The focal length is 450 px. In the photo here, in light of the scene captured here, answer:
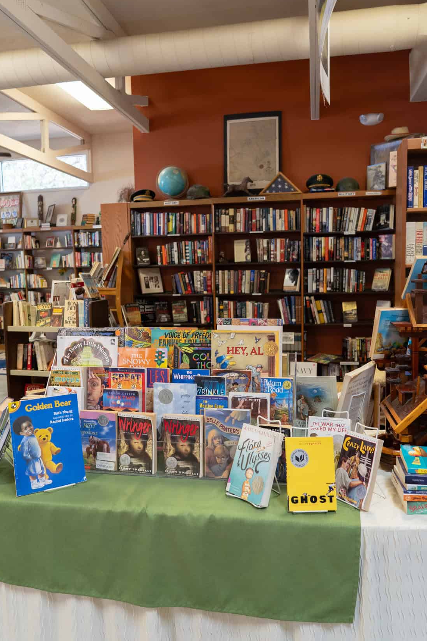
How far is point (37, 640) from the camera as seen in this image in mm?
1451

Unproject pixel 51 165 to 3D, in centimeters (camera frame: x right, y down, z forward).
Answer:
(-243, -233, 674)

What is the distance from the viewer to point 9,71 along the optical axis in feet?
13.2

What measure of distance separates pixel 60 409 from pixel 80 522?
1.23ft

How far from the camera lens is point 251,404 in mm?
1580

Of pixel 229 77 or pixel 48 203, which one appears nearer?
pixel 229 77

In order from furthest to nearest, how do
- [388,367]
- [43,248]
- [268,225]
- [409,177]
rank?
[43,248]
[268,225]
[409,177]
[388,367]

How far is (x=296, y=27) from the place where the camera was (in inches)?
144

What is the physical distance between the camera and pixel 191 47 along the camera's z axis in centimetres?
386

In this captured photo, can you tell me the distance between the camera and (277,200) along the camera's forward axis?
468cm

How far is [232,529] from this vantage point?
4.35 ft

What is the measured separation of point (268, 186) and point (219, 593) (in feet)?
13.2

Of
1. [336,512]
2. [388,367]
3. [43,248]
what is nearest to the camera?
[336,512]

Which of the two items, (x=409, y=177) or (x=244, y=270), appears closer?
(x=409, y=177)

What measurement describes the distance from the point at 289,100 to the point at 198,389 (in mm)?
4266

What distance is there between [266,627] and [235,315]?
3722mm

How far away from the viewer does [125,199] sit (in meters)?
7.78

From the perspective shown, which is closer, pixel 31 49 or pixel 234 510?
pixel 234 510

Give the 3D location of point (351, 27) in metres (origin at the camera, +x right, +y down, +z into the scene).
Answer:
(1.11, -2.37, 3.63)

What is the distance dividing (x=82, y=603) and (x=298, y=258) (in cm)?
391

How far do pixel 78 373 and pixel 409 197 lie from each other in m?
2.67

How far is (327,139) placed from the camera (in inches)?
192

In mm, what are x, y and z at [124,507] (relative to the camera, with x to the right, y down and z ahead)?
(-275, 576, 1396)
